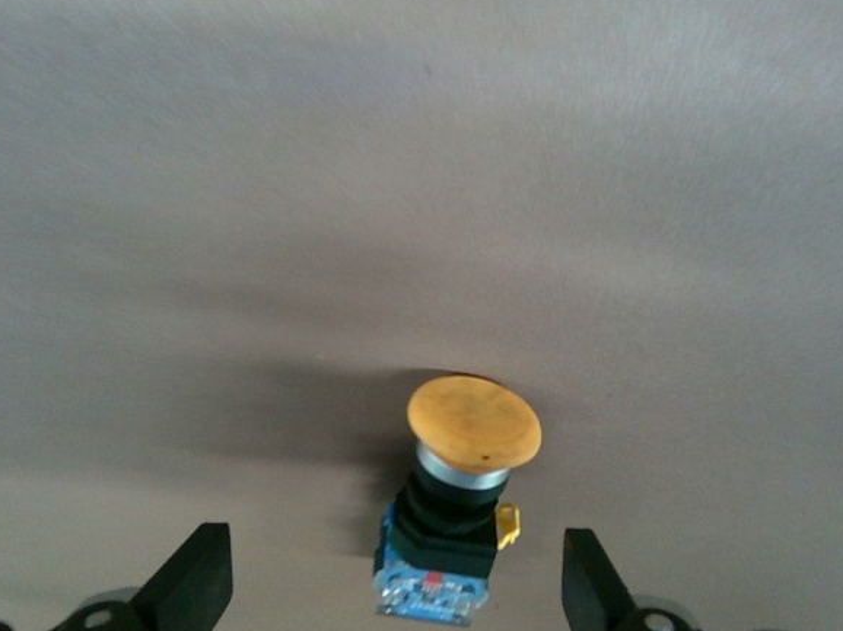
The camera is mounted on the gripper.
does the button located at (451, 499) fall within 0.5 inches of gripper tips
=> No
